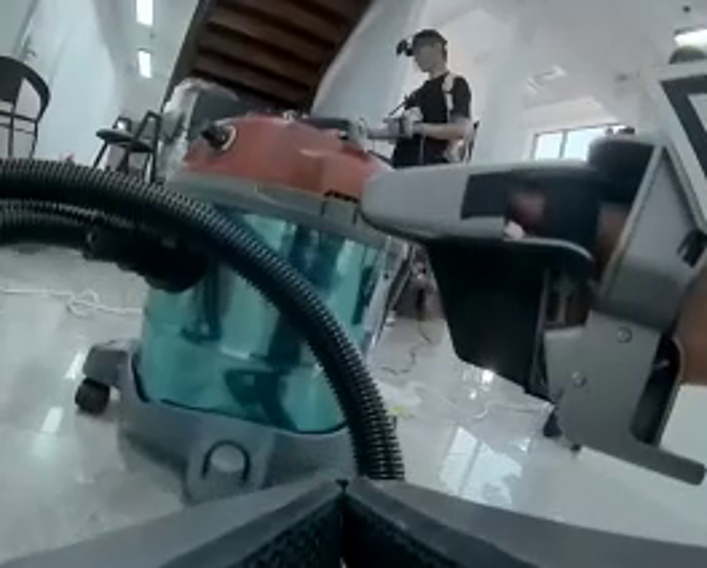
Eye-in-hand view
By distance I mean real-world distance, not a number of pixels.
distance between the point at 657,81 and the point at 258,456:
41.3 centimeters
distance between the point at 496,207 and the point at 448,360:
154.2 centimeters
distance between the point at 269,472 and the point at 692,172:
42.2 centimeters
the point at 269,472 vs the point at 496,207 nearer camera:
the point at 496,207
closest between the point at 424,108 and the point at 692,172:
the point at 692,172
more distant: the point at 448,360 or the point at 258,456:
the point at 448,360
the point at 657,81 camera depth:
12.2 centimeters
